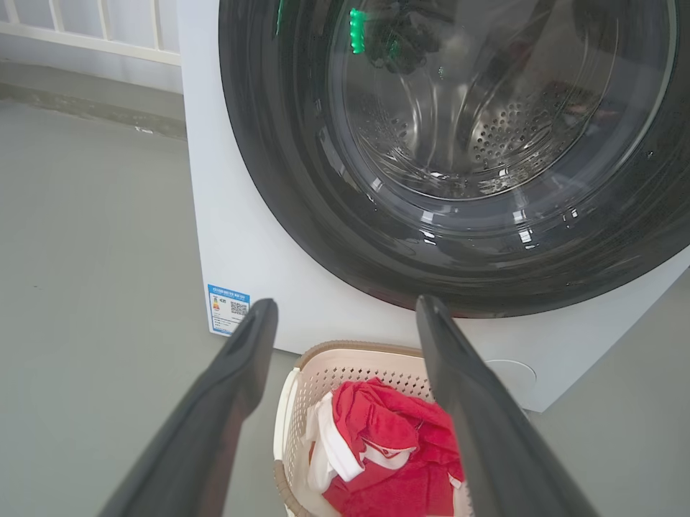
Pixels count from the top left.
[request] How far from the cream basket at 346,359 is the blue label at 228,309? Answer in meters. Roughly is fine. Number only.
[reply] 0.21
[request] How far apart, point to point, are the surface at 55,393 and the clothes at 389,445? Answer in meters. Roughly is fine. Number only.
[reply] 0.48
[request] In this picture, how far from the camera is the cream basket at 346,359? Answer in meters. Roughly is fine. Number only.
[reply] 0.51
